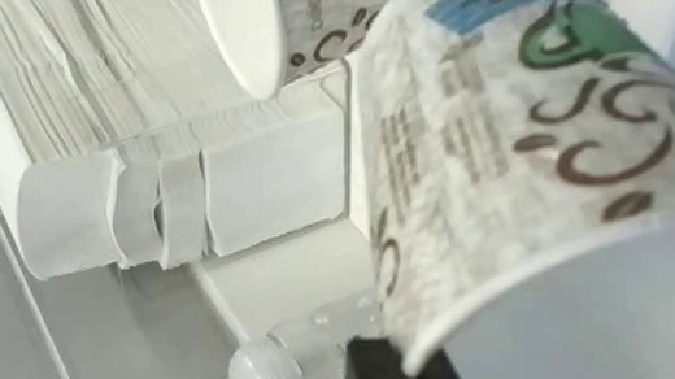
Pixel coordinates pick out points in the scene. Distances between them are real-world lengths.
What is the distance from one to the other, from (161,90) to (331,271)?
0.479ft

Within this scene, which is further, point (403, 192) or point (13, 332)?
point (13, 332)

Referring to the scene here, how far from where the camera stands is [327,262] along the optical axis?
0.57m

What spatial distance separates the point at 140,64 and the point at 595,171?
0.46 meters

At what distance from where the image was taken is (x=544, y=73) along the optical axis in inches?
7.24

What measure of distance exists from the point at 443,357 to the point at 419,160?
42 millimetres

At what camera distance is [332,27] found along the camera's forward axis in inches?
12.72

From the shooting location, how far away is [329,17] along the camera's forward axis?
320mm

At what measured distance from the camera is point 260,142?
53.6cm

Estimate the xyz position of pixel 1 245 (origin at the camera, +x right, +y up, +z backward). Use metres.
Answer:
(-0.218, -0.036, -0.601)

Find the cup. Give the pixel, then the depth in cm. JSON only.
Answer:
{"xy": [586, 139], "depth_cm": 16.5}

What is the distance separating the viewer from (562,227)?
15.0cm

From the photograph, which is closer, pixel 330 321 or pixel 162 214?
pixel 330 321

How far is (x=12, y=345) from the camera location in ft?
1.75

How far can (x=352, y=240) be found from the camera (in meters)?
0.59

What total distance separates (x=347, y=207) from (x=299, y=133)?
0.235 ft

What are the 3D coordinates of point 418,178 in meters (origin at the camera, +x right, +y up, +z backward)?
(0.015, 0.002, -0.182)

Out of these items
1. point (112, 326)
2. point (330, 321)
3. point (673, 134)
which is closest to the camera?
point (673, 134)
